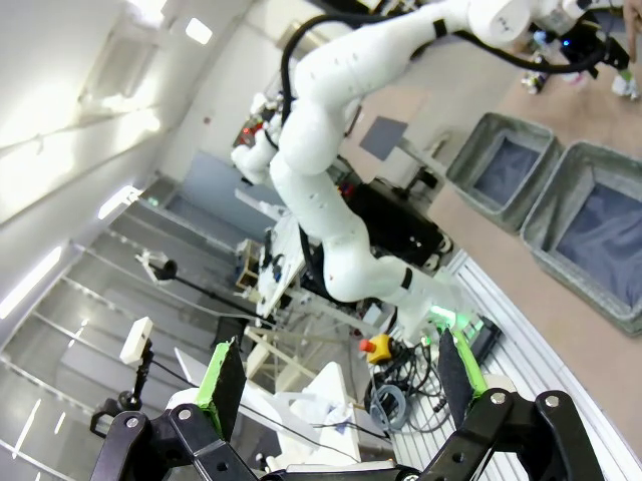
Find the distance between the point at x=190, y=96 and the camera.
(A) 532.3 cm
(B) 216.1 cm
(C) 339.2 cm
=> (A) 532.3 cm
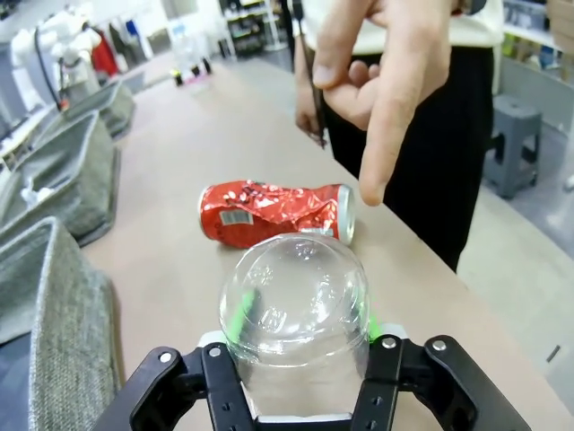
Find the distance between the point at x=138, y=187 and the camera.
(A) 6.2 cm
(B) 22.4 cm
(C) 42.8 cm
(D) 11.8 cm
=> (C) 42.8 cm
